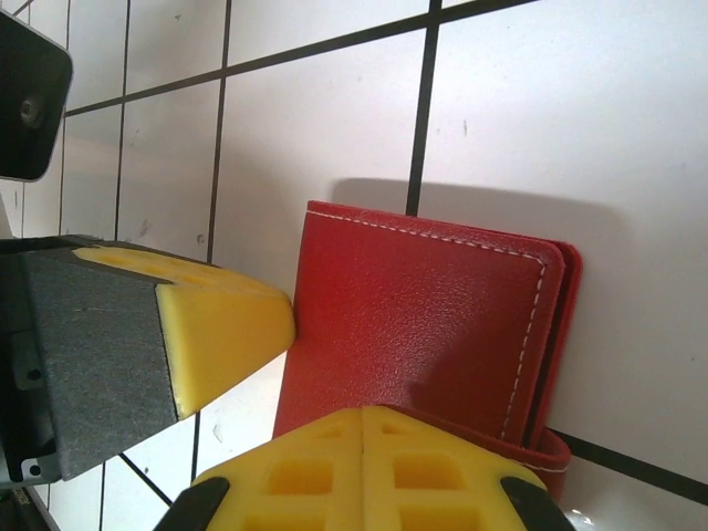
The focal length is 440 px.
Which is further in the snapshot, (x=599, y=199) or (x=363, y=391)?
(x=363, y=391)

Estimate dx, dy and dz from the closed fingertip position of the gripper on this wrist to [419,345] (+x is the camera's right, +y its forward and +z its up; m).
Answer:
(0.013, 0.009, 0.017)

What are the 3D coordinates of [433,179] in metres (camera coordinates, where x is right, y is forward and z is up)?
(0.021, 0.117, 0.024)

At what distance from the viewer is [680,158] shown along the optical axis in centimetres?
8.2

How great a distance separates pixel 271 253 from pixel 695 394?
12.7cm

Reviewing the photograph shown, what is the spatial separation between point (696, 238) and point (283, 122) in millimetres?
126

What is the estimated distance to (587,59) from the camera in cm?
9.3

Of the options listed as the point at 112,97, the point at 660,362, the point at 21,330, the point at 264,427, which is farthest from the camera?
the point at 112,97

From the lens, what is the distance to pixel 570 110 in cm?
9.5

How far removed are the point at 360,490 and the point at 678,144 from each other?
0.279ft

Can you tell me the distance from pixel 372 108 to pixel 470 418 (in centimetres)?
9.0

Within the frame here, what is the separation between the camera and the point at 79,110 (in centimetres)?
29.0

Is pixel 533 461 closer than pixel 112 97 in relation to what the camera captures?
Yes

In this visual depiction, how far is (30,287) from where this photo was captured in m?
0.105

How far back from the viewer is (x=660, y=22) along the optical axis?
0.277ft

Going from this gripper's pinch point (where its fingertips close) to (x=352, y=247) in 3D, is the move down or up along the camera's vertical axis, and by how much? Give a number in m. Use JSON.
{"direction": "up", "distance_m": 0.041}

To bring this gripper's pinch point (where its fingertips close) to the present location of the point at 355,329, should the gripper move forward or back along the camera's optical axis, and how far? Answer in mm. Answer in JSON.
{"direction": "forward", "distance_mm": 23}

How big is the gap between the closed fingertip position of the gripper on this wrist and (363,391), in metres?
0.021

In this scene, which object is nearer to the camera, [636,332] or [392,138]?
[636,332]

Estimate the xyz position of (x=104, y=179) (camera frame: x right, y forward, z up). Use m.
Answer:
(-0.150, 0.262, 0.055)

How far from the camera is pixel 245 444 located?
0.172 meters

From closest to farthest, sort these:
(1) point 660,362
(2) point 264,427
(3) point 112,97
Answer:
(1) point 660,362, (2) point 264,427, (3) point 112,97

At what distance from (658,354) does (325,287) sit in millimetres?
79

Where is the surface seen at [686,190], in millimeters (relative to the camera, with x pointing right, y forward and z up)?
(63, 82, 15)

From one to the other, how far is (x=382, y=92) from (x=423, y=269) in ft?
0.192

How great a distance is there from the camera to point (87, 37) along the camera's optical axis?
279 millimetres

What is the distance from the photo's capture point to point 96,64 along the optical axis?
0.270 meters
